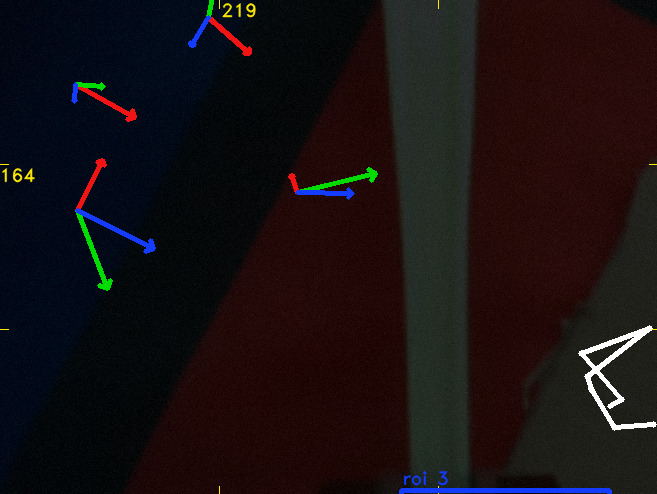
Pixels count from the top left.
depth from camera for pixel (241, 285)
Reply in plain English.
The image puts pixel (241, 285) at a depth of 310 millimeters.
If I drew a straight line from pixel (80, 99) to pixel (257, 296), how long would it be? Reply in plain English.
Between pixel (80, 99) and pixel (257, 296), the distance is 65 millimeters.
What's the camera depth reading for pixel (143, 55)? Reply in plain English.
The camera depth at pixel (143, 55) is 304 millimeters.
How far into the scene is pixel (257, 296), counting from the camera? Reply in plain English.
The camera is separated from pixel (257, 296) by 310 millimeters.
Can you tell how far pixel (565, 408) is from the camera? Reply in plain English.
Seen from the camera, pixel (565, 408) lies at a depth of 298 millimeters.
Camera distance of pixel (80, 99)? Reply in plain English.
From where the picture was taken, pixel (80, 99) is about 309 millimeters away.
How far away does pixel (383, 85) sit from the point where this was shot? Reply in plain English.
Along the camera's viewing axis, pixel (383, 85) is 294 millimeters out.
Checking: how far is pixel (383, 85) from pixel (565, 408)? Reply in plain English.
A string stretched from pixel (383, 85) to pixel (565, 408) would measure 90 millimeters.
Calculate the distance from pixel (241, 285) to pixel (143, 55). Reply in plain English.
The distance from pixel (241, 285) to pixel (143, 55) is 61 millimeters.
